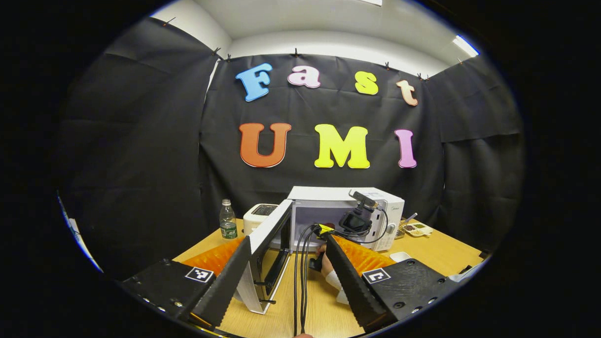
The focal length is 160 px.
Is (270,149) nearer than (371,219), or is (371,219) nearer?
(371,219)

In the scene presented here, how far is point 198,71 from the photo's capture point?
26.29 inches

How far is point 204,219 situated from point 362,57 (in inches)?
71.90

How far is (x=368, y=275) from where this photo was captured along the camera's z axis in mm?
69

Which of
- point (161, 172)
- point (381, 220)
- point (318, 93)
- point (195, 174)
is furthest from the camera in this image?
point (318, 93)

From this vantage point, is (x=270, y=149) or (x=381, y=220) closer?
(x=381, y=220)

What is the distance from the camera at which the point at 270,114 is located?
891mm

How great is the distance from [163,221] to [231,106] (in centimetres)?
89.3

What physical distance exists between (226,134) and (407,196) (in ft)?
4.04

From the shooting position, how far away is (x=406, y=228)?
61.2 cm

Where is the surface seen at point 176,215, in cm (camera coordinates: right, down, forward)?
(-70.3, 30.4, 65.3)

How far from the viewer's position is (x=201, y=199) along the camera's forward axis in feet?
2.71

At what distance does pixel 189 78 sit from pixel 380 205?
123.3 centimetres

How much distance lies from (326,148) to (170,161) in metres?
0.89

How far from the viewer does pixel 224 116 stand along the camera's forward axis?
2.786 ft

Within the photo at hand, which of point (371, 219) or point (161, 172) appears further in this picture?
point (161, 172)

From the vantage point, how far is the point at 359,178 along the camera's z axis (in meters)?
0.87

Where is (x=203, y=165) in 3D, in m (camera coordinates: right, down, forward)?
(-0.582, -0.022, 0.824)

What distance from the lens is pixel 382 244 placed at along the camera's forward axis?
0.45 m

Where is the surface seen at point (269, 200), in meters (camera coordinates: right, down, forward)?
(-0.177, 0.208, 0.877)

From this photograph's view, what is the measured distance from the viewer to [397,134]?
2.824 ft

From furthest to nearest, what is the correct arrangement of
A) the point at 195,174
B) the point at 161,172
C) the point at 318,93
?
1. the point at 318,93
2. the point at 195,174
3. the point at 161,172

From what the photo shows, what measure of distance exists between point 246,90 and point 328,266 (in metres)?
1.10
